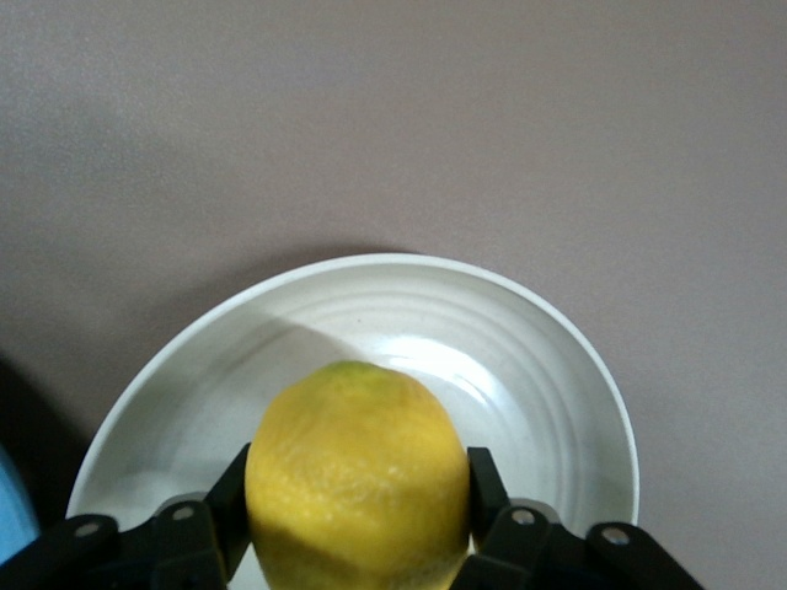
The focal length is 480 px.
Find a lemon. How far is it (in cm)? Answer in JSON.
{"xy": [359, 472], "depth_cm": 11.3}
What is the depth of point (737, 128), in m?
0.205
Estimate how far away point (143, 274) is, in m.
0.155
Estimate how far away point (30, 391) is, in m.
0.150
